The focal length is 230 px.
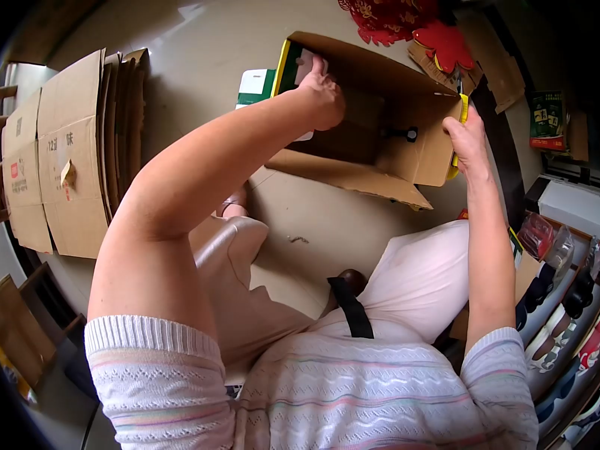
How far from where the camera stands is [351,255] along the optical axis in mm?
620

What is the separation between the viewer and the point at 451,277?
1.136 feet

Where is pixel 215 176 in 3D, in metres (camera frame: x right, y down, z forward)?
(-0.065, -0.037, 0.166)

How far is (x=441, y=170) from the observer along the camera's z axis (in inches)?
11.51

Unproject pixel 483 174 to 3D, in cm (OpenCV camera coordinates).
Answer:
(23.6, -6.4, 22.5)

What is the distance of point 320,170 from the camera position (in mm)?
300

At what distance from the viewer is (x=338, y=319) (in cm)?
33.6

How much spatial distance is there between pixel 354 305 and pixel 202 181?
28.4 cm

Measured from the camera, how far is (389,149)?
47.1 cm

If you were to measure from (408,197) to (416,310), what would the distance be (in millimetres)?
201

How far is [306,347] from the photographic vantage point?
0.726 ft

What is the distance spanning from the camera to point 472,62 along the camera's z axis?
42.8 centimetres

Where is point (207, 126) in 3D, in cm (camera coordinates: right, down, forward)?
(-7.7, -8.0, 16.8)

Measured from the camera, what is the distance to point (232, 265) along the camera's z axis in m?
0.290

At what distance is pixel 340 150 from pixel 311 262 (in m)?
0.324

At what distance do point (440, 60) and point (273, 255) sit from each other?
2.397ft

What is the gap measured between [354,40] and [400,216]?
501 mm
